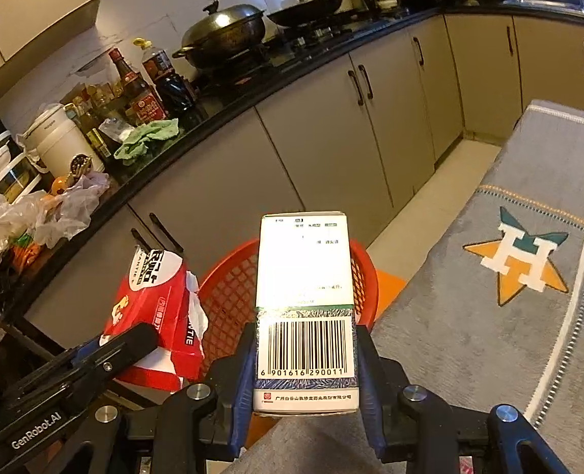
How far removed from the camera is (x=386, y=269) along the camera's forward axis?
1.155 metres

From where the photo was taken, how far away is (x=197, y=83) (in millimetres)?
1023

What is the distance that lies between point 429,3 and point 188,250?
59.19 inches

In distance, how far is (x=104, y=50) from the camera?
2.706 feet

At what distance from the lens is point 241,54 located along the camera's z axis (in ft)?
3.055

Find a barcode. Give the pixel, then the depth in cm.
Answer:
(307, 347), 9.6 cm

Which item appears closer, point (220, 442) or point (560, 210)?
point (220, 442)

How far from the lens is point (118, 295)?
0.196m

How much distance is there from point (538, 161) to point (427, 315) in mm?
248

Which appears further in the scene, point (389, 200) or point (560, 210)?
point (389, 200)

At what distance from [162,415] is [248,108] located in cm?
76.5

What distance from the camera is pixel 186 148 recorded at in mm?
667

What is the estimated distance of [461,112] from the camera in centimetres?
141.7

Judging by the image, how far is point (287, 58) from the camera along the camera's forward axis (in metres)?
0.851

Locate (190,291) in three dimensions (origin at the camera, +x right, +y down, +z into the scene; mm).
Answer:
(-66, 34, 192)

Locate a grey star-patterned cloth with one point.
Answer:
[564,306]

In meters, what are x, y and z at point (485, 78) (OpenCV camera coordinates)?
(0.929, -0.791, 1.159)

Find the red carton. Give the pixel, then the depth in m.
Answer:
[156, 306], 0.175 m

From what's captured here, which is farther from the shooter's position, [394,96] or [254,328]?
[394,96]

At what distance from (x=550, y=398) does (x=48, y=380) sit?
339 mm
